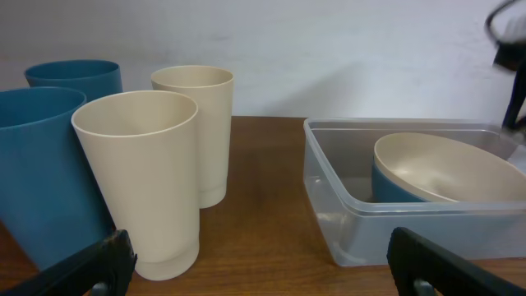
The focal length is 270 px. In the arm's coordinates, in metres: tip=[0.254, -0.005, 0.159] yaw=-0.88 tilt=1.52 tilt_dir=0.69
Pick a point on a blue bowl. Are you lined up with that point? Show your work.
Blue bowl: pixel (387, 185)
Going straight down, the gripper lands: below the picture
Error right in the picture ≈ 0.154 m
Error up in the picture ≈ 0.186 m
Picture right, in the arm's axes = (cos(yaw), sin(yaw)) = (cos(-0.88), sin(-0.88)) = (0.637, -0.771)
Picture up, in the arm's axes = (-sin(yaw), cos(yaw)) = (0.771, 0.637)
Move = error right × picture right + error up × picture up = 0.154 × (0.637, -0.771) + 0.186 × (0.771, 0.637) = (0.242, 0.000) m
Goal = tip + move = (0.254, -0.005) + (0.242, 0.000) = (0.496, -0.005) m
Length of the move = √(0.242² + 0.000²) = 0.242 m
Lined up (within 0.02 m)? 0.242 ≥ 0.02, so no
